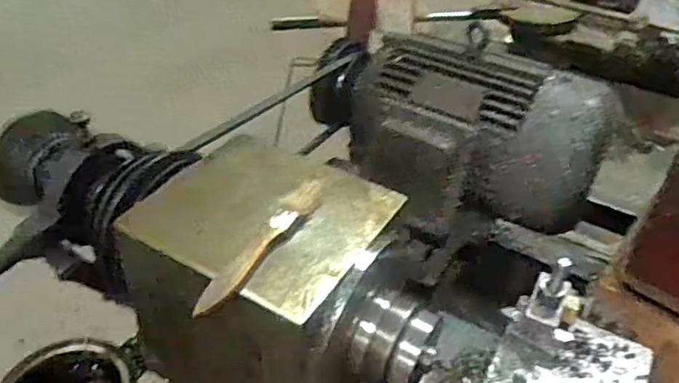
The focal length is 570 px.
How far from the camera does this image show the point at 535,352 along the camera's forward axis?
1.537ft

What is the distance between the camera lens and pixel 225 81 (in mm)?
1183

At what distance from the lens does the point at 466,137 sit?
624 millimetres

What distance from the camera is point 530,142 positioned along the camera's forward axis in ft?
2.131

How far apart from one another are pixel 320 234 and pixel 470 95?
1.059ft

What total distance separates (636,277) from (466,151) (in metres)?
0.210

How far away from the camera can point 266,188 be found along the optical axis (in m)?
0.483

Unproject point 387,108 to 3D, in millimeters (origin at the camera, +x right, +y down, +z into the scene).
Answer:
(57, -97, 675)

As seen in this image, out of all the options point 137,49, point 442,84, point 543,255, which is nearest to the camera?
point 442,84

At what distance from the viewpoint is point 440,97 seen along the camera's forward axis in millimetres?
674

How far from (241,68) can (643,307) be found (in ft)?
2.888

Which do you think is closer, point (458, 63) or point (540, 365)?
point (540, 365)

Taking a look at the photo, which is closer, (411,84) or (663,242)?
(663,242)

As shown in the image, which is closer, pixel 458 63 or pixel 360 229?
pixel 360 229

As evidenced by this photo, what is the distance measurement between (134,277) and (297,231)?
0.147 m

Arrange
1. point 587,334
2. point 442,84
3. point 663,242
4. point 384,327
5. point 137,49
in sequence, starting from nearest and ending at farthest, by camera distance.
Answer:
1. point 384,327
2. point 587,334
3. point 663,242
4. point 442,84
5. point 137,49

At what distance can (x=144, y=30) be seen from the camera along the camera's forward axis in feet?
3.525

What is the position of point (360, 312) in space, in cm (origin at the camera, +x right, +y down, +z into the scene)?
(1.6, 9.1, 43.5)

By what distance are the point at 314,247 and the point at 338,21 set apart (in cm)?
67.7

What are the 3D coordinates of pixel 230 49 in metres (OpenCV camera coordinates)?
(-0.222, -0.287, 1.168)

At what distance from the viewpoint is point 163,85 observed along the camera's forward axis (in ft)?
3.674

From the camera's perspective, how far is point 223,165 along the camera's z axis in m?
0.498

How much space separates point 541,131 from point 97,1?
79.4 centimetres
